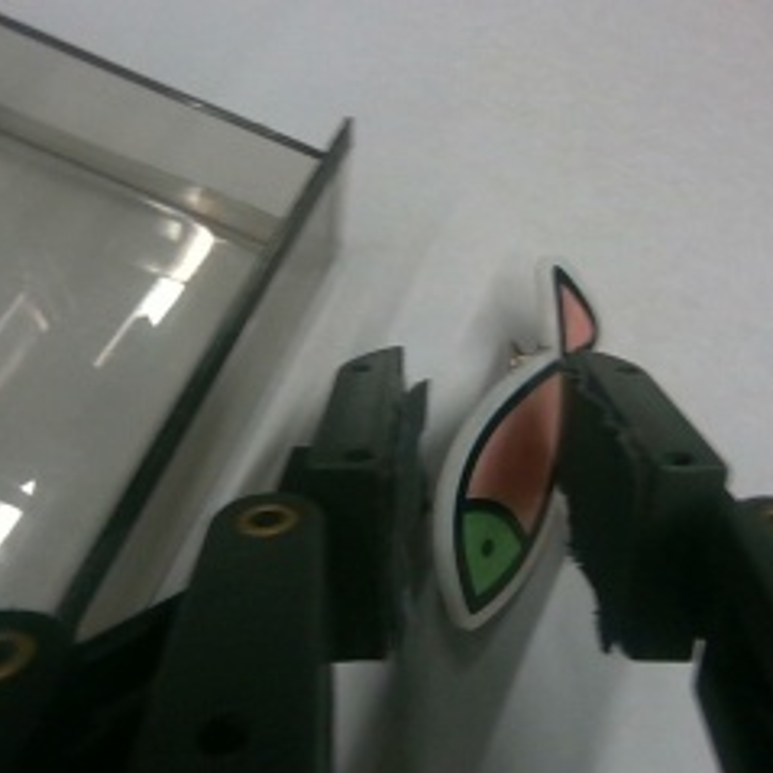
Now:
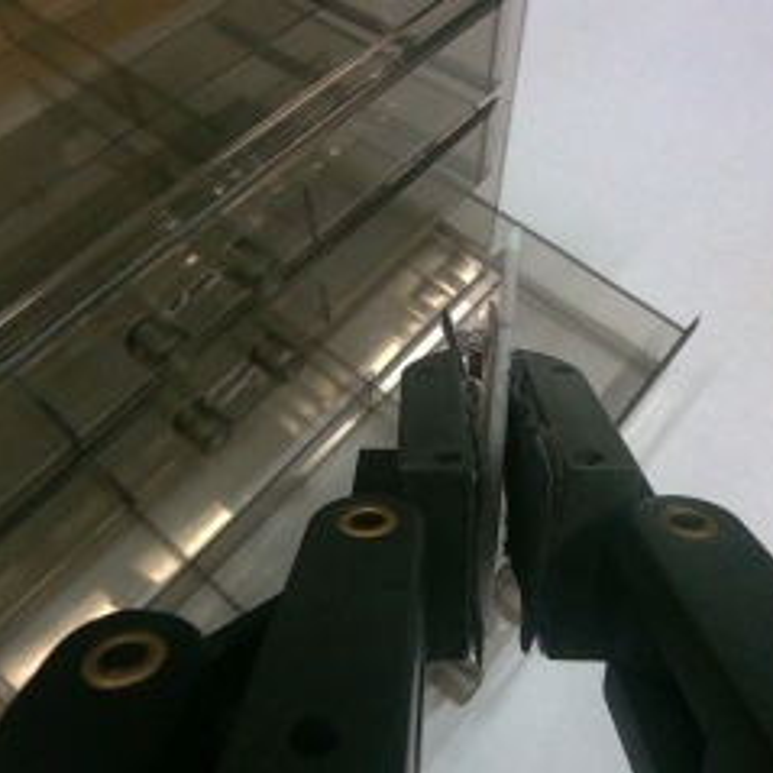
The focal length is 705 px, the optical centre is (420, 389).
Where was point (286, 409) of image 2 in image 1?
out of view
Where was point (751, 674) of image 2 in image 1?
on the gripper
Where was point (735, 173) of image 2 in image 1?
out of view
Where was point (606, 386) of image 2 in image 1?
[223, 310]
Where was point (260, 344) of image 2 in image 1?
out of view
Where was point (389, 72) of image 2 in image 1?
out of view
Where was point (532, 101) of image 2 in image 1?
out of view
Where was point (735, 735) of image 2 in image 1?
on the gripper
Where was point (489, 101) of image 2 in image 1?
out of view
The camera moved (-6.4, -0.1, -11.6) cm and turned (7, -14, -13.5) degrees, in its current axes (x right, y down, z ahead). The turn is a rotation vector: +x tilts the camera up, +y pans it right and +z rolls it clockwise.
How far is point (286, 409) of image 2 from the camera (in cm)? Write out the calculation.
Same point in image 1: out of view, so can't triangulate
Depth by eye ~ 22.7 cm
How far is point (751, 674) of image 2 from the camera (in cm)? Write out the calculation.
Same point in image 1: it moves with the camera, so can't triangulate
Depth by eye ~ 5.2 cm
